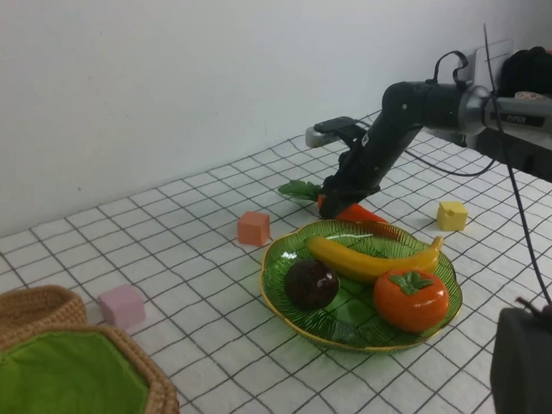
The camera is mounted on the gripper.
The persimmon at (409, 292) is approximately 0.084 m in width.
